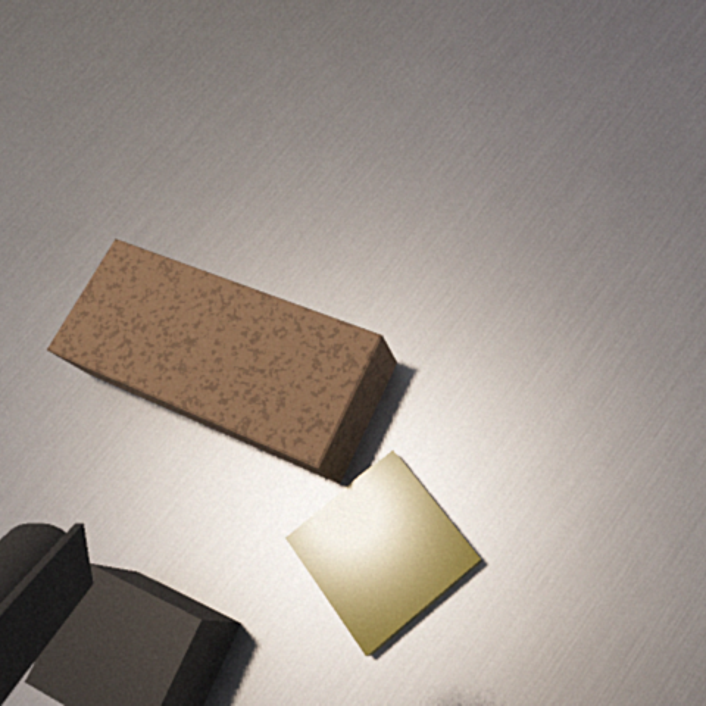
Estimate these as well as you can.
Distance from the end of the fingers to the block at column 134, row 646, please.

It measures 0.151 m.

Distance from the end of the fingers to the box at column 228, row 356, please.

It measures 0.162 m.

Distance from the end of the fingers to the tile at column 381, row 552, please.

It measures 0.137 m.

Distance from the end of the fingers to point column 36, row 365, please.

It measures 0.249 m.

